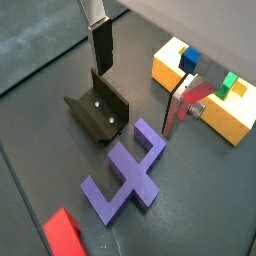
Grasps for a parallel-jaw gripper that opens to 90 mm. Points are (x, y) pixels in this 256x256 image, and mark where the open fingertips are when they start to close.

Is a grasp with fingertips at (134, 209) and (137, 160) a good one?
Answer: Yes

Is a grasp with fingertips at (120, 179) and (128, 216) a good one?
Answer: No

